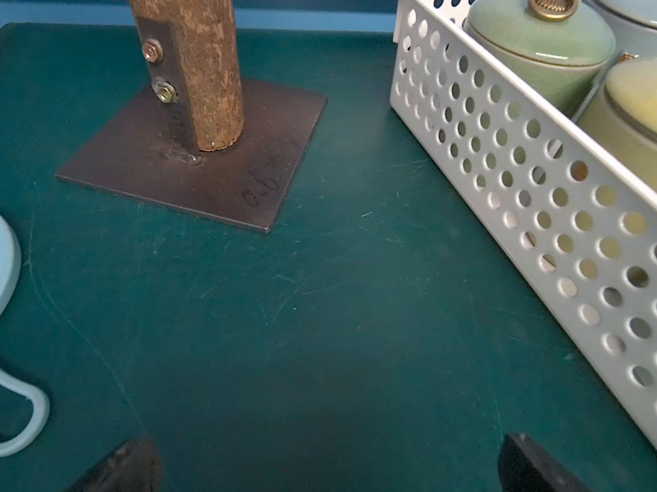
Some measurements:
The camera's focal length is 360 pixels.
the metal base plate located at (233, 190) position wrt fingertips: Left by 6.1 cm, up by 1.3 cm, forward by 14.7 cm
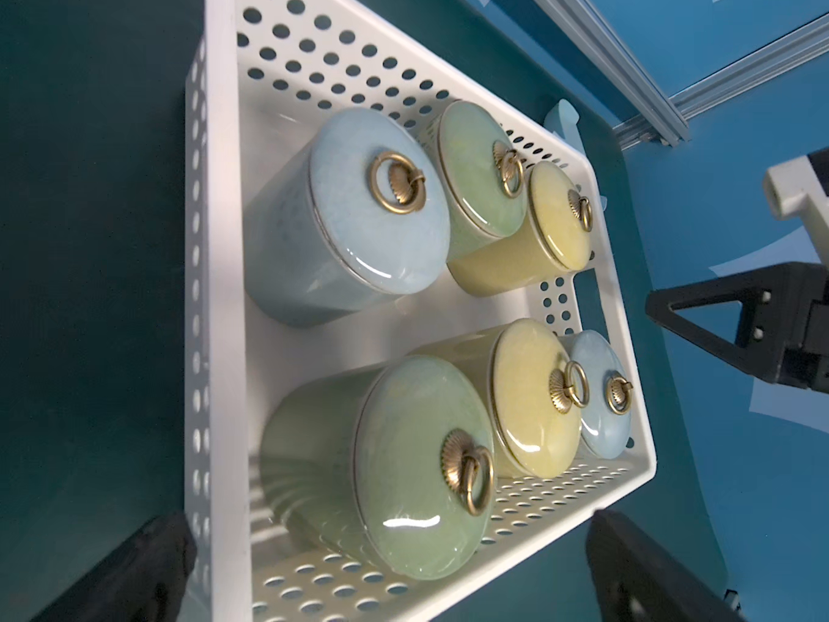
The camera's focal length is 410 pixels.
the white perforated basket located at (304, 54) position wrt fingertips: Left by 4.6 cm, up by 9.1 cm, forward by 17.8 cm
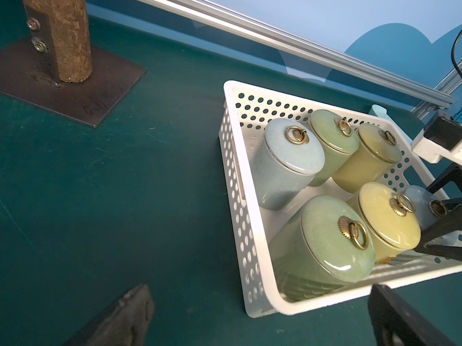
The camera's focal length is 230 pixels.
the white perforated basket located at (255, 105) position wrt fingertips: Left by 0.8 cm, up by 0.7 cm, forward by 25.6 cm
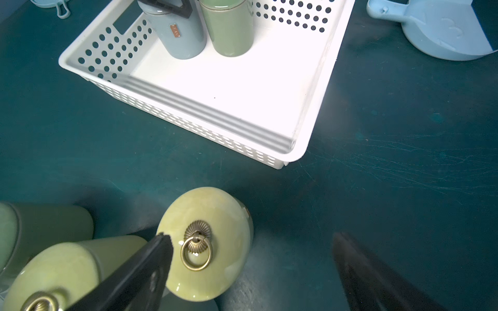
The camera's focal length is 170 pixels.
the white basket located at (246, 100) position wrt fingertips: Left by 0.6 cm, up by 2.4 cm, forward by 23.4 cm
